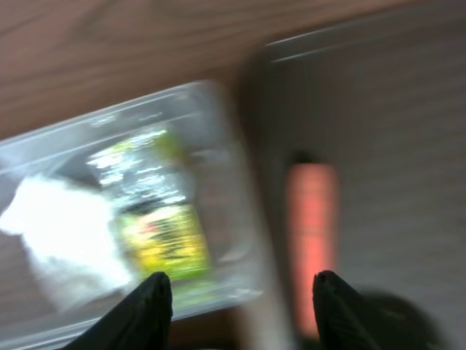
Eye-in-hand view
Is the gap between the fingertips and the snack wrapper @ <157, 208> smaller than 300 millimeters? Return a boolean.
True

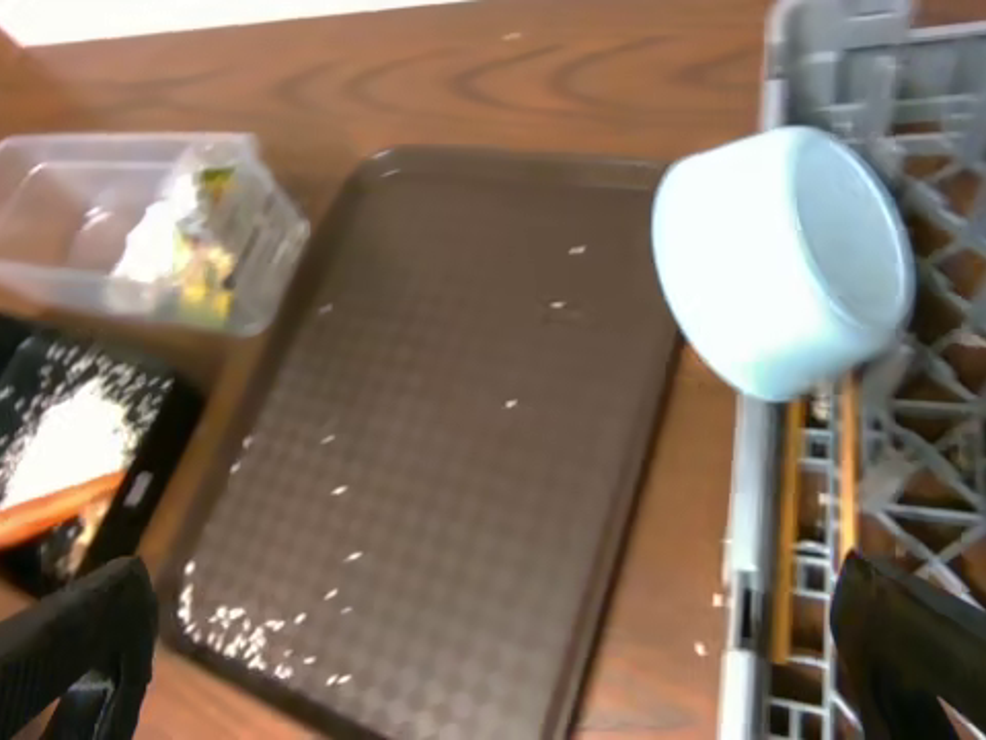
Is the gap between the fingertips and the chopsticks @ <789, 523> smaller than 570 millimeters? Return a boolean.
True

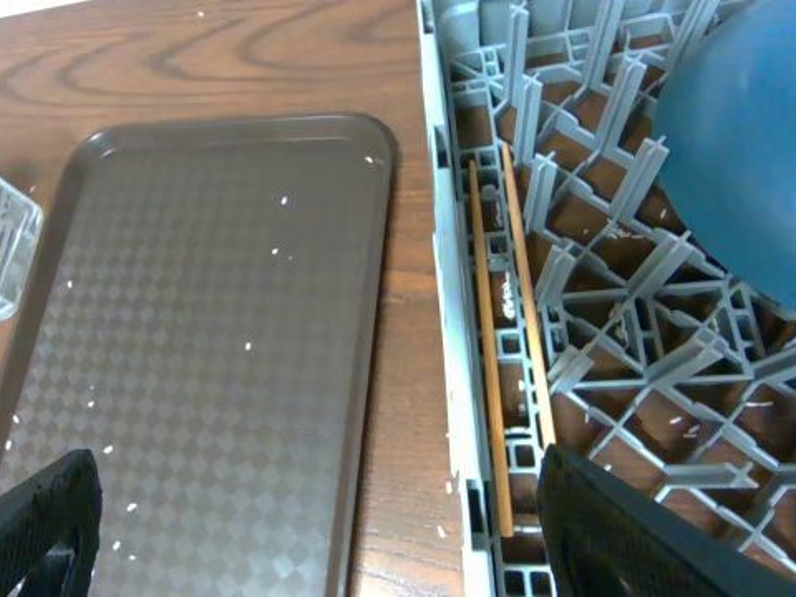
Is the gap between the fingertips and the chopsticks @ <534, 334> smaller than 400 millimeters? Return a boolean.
True

